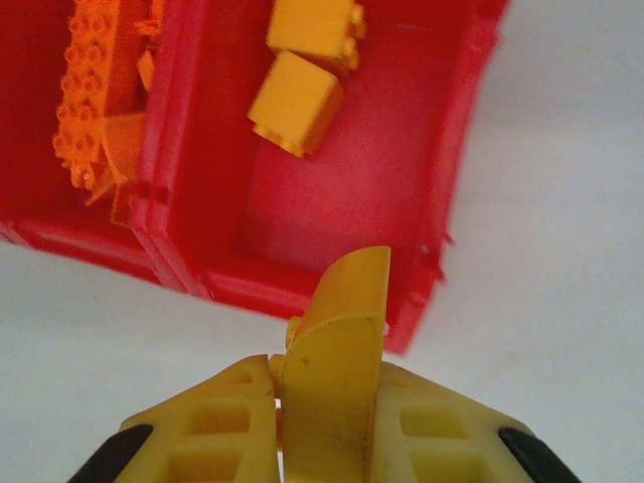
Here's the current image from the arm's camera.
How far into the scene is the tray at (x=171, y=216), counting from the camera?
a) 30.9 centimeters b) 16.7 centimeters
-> b)
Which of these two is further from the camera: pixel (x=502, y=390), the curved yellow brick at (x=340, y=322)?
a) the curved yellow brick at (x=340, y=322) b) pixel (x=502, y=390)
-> b)
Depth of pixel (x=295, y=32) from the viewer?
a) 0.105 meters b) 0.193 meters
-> b)
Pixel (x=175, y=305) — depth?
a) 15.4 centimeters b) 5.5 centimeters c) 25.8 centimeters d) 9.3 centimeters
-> c)
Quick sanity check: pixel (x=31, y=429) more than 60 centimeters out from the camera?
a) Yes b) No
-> b)
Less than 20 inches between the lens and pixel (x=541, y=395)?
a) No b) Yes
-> b)
